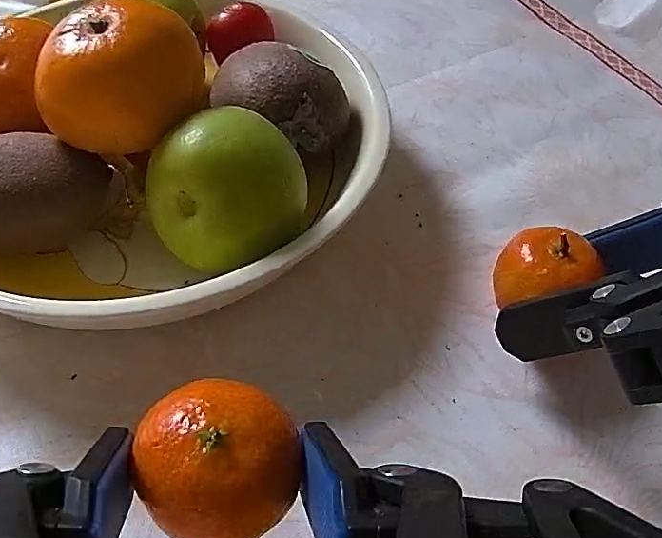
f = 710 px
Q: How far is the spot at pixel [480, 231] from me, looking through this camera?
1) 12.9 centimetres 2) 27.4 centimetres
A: 2
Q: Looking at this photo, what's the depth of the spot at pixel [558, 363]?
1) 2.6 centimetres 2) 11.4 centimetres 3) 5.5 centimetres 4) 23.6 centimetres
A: 4
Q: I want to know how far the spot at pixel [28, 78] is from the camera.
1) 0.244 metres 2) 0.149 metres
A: 1
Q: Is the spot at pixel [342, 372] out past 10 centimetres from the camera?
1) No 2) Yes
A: 2
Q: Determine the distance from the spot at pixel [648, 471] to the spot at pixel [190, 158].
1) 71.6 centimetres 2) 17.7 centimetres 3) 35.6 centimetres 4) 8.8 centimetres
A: 2
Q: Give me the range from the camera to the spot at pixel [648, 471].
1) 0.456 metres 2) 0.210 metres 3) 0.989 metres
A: 2
